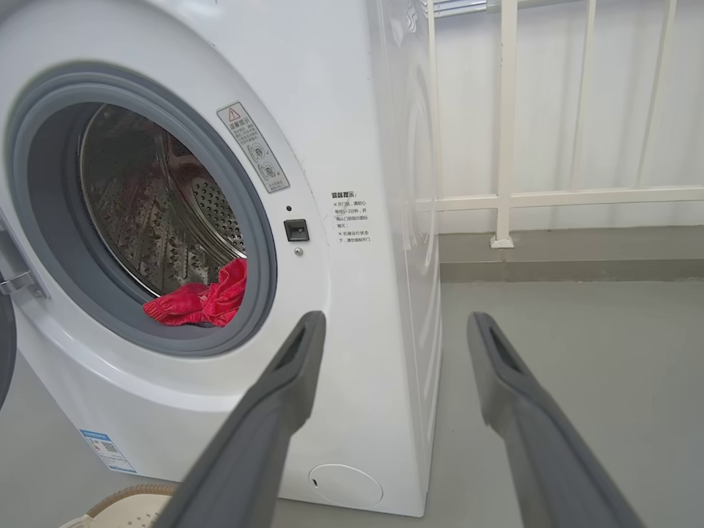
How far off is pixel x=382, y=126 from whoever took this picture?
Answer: About 27.2 cm.
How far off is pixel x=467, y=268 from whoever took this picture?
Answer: About 103.2 cm.
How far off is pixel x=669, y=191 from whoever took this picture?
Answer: About 90.8 cm.
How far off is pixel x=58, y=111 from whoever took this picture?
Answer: About 35.9 cm.
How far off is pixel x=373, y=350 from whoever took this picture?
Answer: About 36.0 cm.
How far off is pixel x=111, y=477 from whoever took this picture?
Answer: About 66.5 cm.
